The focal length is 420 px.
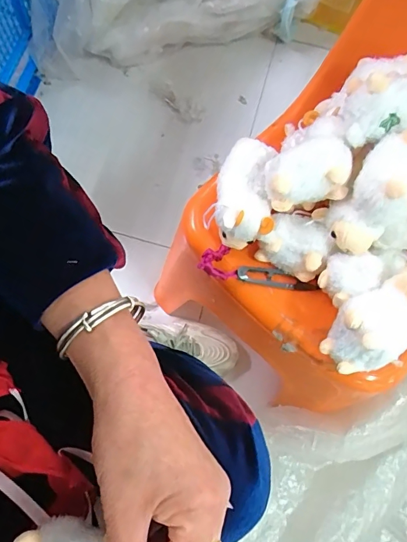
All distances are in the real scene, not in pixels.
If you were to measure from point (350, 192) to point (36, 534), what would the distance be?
0.405 m

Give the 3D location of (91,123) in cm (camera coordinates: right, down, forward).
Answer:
(-25.5, -33.4, 95.1)

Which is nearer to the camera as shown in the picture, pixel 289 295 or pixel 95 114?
pixel 289 295

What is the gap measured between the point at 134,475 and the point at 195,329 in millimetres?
529

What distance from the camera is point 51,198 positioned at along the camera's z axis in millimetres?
294

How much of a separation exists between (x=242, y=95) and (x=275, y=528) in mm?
838

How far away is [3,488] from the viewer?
311 millimetres

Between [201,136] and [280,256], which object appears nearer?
[280,256]

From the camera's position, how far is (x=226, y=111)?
97.5 centimetres

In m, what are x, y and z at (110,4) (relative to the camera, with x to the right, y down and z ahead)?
(-0.184, -0.522, 0.832)

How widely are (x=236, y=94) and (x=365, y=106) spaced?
0.602m

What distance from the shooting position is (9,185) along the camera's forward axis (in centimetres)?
28.0

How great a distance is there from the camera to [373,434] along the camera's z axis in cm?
56.1

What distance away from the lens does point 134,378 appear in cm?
24.9

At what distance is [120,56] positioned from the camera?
0.901 m

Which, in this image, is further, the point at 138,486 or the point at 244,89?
the point at 244,89

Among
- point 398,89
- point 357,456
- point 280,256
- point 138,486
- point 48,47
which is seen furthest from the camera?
point 48,47

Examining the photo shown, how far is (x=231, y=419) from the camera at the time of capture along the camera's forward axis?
0.330 meters

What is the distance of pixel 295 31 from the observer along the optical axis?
103.5cm

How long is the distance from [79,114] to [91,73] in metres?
0.094

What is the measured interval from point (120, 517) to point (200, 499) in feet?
0.150

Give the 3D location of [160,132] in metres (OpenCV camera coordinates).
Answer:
(-0.095, -0.305, 0.935)

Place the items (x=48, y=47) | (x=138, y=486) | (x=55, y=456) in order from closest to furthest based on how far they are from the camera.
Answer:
(x=138, y=486)
(x=55, y=456)
(x=48, y=47)
